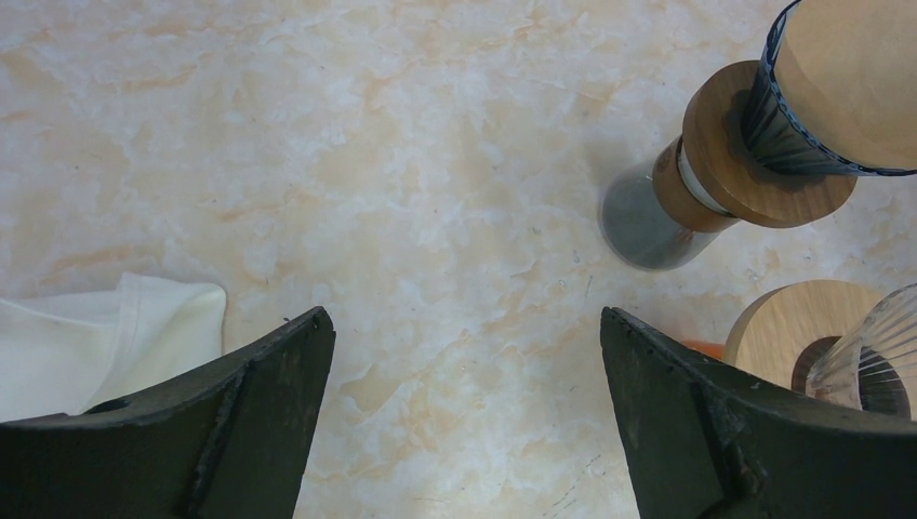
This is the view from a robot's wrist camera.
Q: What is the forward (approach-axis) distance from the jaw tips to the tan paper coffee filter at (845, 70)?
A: 8.4 cm
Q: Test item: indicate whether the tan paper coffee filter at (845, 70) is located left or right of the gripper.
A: right
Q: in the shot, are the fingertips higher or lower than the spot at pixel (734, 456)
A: higher
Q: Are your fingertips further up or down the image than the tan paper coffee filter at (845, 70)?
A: down
